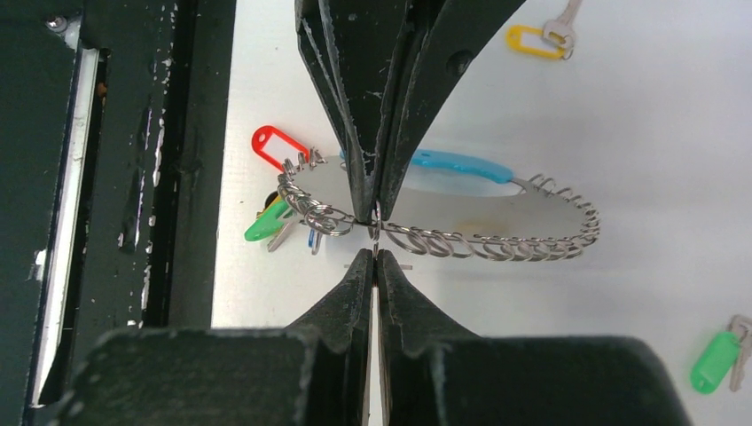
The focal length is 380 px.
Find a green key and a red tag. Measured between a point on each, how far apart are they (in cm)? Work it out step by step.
Green key: at (719, 357), depth ≈ 26.4 cm
Red tag: at (275, 146), depth ≈ 26.4 cm
Gap across the image ≈ 34.2 cm
Depth gap = 26.4 - 26.4 = 0.0 cm
Total distance = √(gap across the image² + depth gap²) = √(34.2² + 0.0²) = 34.2 cm
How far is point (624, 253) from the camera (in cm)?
27.6
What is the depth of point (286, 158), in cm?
26.2
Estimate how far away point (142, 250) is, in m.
0.245
